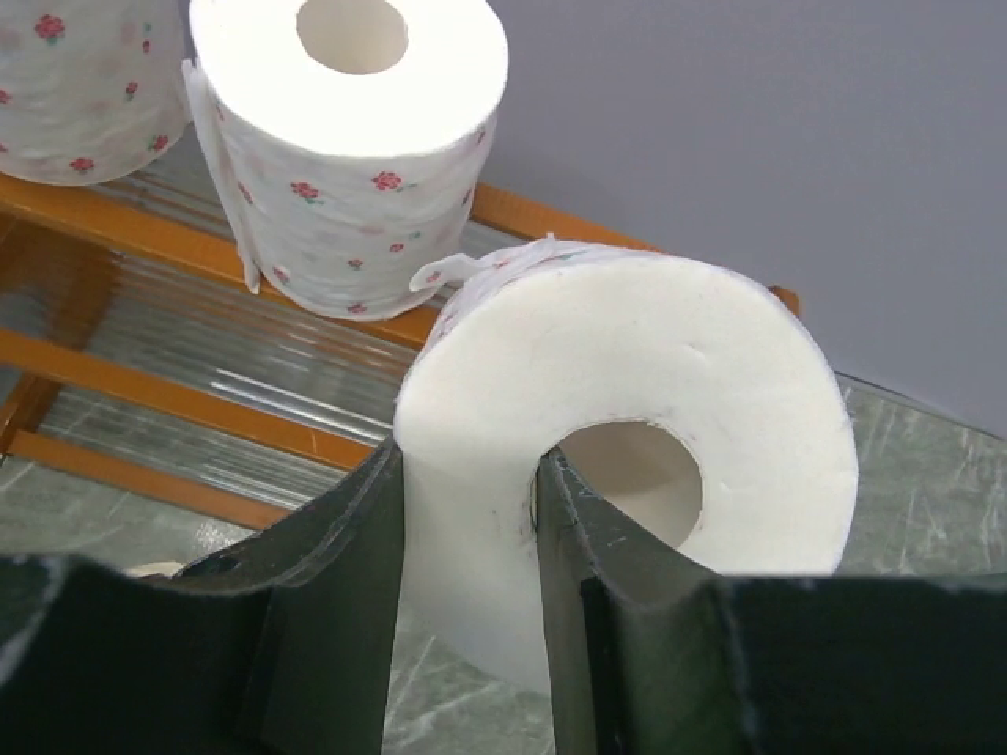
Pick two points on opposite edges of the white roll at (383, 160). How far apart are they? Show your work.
Physical span: about 9.7 cm
Edges: (208, 160), (483, 160)
Span in pixels = 483 - 208 = 275 px
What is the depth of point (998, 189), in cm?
43.8
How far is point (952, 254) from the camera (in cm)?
50.3
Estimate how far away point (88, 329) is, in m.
0.539
